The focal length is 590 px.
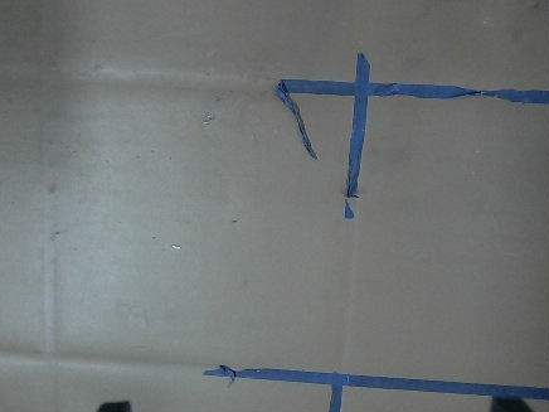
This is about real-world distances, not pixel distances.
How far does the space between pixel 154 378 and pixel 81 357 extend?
0.215ft

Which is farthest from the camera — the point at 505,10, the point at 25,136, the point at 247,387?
the point at 247,387

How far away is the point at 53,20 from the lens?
1.480ft

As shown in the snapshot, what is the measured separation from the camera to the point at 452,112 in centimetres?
45.4

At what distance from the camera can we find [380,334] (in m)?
0.489

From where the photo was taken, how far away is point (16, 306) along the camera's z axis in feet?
1.628

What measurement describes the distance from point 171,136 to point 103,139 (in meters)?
0.055

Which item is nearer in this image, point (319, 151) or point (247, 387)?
point (319, 151)

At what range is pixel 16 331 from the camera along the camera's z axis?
500 mm

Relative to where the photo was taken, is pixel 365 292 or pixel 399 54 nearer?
pixel 399 54

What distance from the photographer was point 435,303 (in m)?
0.482

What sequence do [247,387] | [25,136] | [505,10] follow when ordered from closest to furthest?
[505,10] < [25,136] < [247,387]

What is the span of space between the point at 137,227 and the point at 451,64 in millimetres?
278

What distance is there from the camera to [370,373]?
495 mm

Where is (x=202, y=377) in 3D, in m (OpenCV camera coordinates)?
(-0.062, 0.147, 0.502)

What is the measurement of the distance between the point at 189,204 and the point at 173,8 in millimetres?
153

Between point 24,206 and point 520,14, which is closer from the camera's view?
point 520,14

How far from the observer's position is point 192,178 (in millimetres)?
470

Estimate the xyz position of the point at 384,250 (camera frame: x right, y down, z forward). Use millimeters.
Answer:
(89, 36, 476)

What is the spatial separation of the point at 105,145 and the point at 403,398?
0.325 meters

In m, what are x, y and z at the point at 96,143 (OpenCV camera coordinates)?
(-0.143, -0.051, 0.468)

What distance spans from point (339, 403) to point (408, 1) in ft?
1.084

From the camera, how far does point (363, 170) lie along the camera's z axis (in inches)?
18.28
